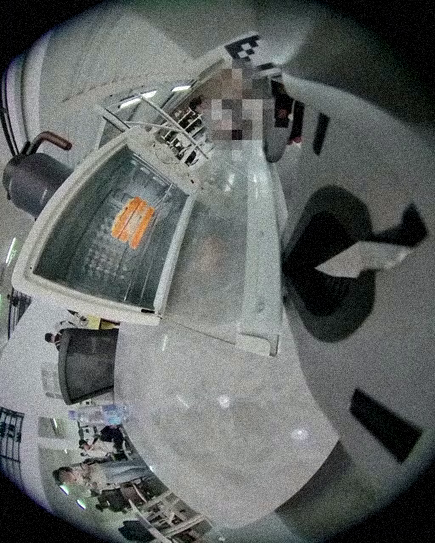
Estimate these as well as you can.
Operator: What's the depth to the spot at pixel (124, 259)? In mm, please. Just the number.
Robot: 382
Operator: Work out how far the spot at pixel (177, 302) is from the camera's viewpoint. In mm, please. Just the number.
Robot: 242
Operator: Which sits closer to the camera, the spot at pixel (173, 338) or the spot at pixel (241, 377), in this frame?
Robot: spot at pixel (241, 377)
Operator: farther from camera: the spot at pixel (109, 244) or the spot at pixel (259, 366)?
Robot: spot at pixel (109, 244)
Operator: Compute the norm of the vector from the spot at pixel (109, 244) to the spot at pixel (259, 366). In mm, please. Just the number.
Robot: 510
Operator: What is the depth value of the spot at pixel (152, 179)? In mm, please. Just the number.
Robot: 279
